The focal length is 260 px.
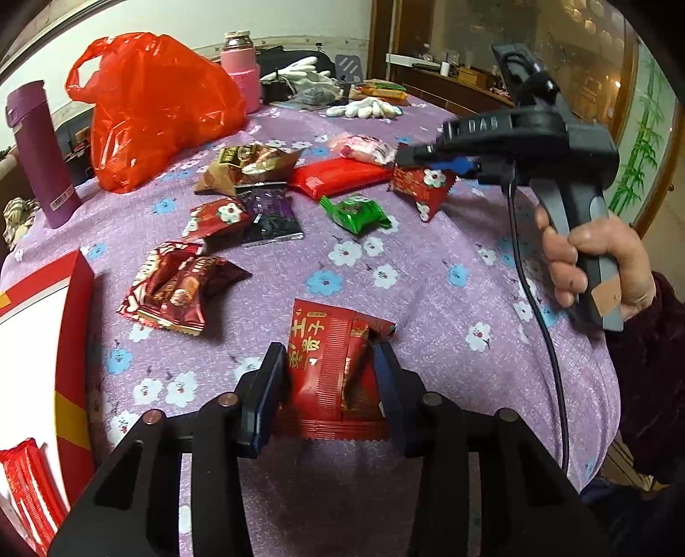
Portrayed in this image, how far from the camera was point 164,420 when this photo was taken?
6.2 cm

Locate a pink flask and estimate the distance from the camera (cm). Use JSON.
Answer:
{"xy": [240, 73], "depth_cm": 35.9}

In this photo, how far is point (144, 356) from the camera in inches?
5.01

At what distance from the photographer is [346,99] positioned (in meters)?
0.48

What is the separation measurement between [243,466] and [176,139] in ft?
1.24

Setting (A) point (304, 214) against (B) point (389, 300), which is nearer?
(B) point (389, 300)

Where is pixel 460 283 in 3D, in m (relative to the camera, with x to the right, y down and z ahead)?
(0.094, 0.002, 0.175)

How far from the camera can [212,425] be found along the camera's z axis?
0.203 ft

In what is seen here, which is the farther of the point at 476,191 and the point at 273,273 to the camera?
the point at 476,191

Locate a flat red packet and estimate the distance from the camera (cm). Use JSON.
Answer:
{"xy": [343, 178], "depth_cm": 23.6}

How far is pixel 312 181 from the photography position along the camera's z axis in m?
0.23

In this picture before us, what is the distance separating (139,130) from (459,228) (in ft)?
1.26

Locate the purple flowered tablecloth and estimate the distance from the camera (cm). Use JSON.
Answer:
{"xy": [428, 300], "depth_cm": 16.6}

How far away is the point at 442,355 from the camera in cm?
14.0

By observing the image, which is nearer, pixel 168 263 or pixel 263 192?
pixel 168 263

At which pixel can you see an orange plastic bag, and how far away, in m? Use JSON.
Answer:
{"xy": [154, 112], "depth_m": 0.233}

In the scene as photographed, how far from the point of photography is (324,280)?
173 millimetres

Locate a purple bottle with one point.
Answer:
(39, 154)

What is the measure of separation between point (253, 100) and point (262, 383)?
0.54 m

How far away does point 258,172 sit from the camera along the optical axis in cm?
21.3

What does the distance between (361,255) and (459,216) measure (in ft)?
0.40

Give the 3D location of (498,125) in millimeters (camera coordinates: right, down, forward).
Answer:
(101, -93, 113)

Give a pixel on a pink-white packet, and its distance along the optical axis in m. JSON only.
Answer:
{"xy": [364, 148], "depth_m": 0.247}
